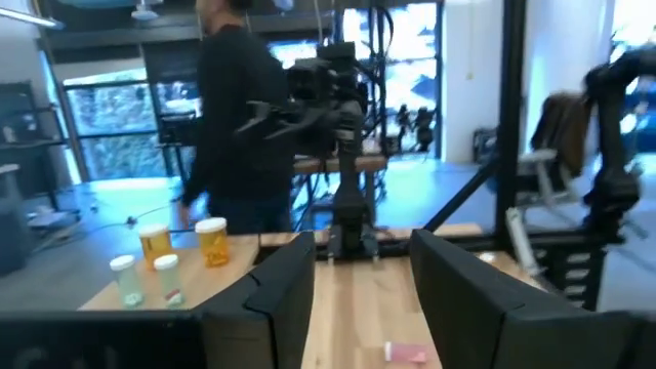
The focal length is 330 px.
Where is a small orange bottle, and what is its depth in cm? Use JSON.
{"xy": [210, 227], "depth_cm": 49.9}
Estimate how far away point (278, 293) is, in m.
0.065
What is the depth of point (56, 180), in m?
3.623
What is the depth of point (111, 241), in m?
3.084
